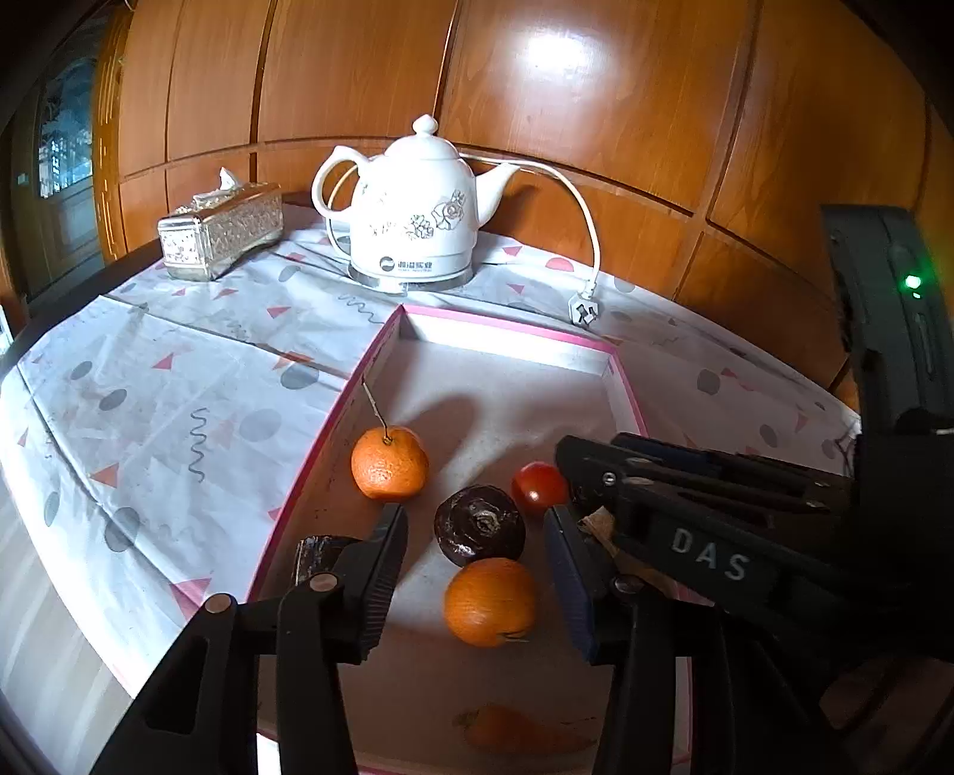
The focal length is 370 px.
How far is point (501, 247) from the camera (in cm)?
45.7
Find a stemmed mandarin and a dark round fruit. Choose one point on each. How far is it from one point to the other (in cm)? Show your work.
Stemmed mandarin: pixel (389, 462), depth ≈ 16.9 cm
Dark round fruit: pixel (480, 525), depth ≈ 15.9 cm
Difference across the image ≈ 5.1 cm
Depth difference = 16.9 - 15.9 = 1.0 cm
Distance = √(difference across the image² + depth difference²) = √(5.1² + 1.0²) = 5.2 cm
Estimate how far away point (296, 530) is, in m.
0.15
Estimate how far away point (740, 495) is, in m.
0.08
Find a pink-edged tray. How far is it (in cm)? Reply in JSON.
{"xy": [513, 325], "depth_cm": 29.4}
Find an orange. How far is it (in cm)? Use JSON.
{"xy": [491, 601], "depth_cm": 12.0}
